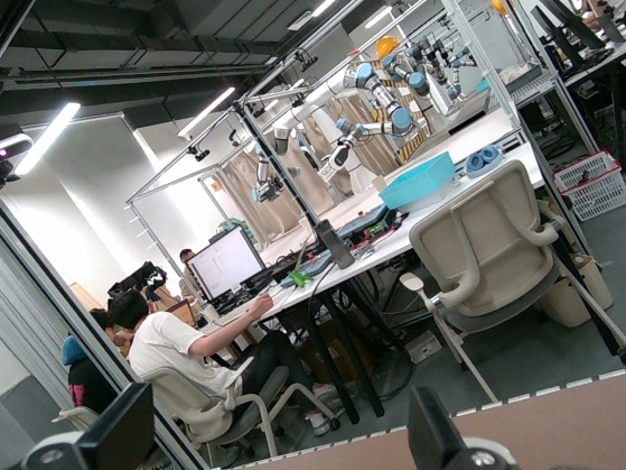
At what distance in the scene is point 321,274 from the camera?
2.051 m

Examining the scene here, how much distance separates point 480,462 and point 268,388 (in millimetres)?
2076

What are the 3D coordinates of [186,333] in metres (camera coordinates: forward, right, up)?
(1.849, -0.544, -0.424)

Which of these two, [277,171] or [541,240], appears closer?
[541,240]

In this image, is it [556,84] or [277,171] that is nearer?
[277,171]

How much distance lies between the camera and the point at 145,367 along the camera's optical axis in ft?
5.825

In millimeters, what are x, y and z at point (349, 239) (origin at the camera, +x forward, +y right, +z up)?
(2123, 179, -23)

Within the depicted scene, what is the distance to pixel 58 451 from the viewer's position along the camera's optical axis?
0.338 ft

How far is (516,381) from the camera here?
1.737 meters

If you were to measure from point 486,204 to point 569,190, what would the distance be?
167.0 cm

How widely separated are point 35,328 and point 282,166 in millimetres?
2126

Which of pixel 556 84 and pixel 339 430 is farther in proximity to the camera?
pixel 556 84

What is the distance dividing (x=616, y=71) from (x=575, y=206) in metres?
1.015

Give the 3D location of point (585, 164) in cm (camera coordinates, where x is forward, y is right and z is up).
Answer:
(271.3, 169.8, 44.0)

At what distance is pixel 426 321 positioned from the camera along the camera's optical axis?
98.59 inches

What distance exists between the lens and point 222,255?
264.4cm

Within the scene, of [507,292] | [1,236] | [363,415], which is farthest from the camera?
[363,415]

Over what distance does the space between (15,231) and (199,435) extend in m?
1.368

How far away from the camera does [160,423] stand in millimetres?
891

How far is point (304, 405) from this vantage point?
2.235 m

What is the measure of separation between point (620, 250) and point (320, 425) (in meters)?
1.729

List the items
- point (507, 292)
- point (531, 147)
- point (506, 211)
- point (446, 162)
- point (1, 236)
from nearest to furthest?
point (1, 236), point (506, 211), point (507, 292), point (531, 147), point (446, 162)

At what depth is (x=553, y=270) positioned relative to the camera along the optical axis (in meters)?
1.517
